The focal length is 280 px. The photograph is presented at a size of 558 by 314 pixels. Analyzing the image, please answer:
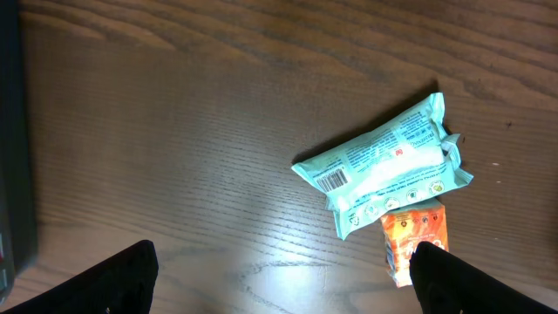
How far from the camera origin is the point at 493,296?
0.198 feet

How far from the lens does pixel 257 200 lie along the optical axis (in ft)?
0.884

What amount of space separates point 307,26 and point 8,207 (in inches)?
11.81

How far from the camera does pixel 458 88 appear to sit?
23.3 cm

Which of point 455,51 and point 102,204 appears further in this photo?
point 102,204

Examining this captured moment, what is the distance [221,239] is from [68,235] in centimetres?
16.2

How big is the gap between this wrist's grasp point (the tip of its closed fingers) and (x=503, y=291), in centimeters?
6.0

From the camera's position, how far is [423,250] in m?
0.088

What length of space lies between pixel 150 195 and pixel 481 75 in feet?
1.025

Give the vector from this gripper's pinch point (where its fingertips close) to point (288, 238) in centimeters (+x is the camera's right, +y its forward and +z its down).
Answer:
(0.8, 18.4, 4.6)

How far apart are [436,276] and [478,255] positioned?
25.4 centimetres

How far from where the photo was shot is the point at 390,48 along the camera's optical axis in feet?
0.745

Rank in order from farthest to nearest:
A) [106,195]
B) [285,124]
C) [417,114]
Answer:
[106,195] → [285,124] → [417,114]

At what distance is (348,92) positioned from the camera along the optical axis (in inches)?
9.38

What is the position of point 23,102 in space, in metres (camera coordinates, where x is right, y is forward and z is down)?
(-0.233, 0.253, -0.050)

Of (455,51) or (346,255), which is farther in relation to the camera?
(346,255)

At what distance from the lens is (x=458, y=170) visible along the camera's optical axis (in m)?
0.234

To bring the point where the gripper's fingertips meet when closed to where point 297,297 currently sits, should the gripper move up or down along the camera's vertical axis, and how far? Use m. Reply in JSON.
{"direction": "down", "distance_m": 0.115}

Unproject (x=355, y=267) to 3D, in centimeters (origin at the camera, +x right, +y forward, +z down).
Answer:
(7.5, 28.5, 11.1)

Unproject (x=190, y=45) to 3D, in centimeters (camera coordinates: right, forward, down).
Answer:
(-7.5, 23.4, -9.3)

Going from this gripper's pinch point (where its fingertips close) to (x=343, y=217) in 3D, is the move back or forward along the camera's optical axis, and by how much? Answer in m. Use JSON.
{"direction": "forward", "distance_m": 0.154}

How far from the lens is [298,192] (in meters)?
0.265

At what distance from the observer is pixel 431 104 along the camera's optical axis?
22.1 cm

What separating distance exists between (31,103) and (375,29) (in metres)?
0.307

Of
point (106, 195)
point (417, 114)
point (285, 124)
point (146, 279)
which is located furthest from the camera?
point (106, 195)

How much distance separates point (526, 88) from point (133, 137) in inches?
13.40
